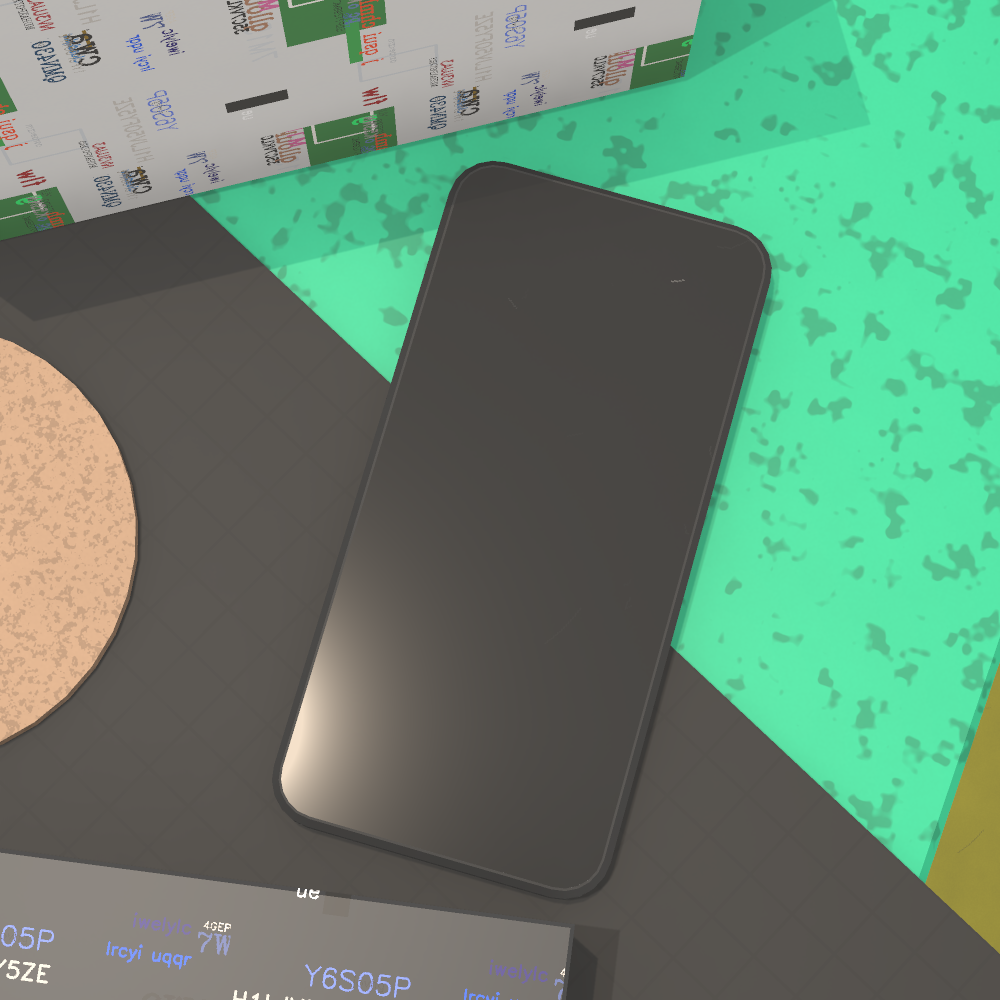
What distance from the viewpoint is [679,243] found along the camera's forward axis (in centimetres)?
51.9

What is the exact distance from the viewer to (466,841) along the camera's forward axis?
19.38 inches

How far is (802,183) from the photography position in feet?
1.75

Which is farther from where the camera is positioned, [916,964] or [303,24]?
[916,964]

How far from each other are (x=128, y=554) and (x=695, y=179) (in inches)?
5.86

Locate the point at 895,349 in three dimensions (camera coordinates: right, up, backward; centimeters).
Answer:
(8.6, 3.3, -52.6)

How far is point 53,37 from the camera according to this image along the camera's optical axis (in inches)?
17.03

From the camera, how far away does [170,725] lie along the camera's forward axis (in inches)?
19.87

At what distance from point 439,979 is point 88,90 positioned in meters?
0.18

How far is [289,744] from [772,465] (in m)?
0.12

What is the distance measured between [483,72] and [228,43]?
6.7cm

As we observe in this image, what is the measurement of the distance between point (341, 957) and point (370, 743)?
2.16 inches

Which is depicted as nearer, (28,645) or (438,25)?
(438,25)

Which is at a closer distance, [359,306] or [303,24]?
[303,24]

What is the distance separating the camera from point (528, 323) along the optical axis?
0.52 metres

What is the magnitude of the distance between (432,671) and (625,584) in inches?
1.74

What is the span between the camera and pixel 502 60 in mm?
498

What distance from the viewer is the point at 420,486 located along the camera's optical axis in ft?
1.66

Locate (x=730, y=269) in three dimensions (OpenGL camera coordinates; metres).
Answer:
(0.049, 0.049, -0.518)

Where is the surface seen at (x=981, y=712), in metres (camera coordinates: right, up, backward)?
(0.102, -0.045, -0.512)

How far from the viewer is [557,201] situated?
0.52 meters
